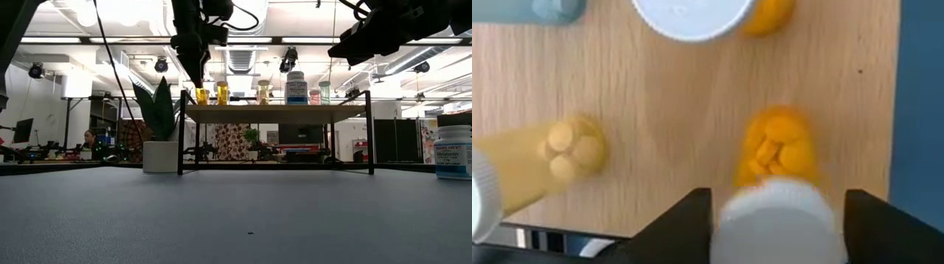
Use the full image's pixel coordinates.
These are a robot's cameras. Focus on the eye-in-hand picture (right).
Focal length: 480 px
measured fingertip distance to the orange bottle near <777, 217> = 1.7 centimetres
